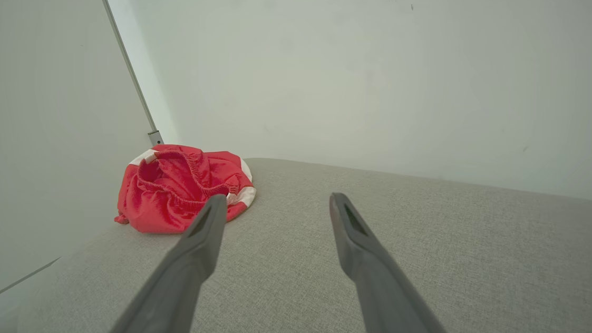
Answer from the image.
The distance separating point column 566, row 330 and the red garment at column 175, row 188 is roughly 429mm.
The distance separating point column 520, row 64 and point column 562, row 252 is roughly 321mm.
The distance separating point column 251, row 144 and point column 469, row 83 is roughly 583mm.
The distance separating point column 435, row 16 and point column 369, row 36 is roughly 114mm.
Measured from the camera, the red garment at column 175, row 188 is 383mm away.
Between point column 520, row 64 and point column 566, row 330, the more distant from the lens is point column 520, row 64.
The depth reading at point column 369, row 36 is 519mm.
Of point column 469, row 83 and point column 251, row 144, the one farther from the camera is point column 251, row 144.
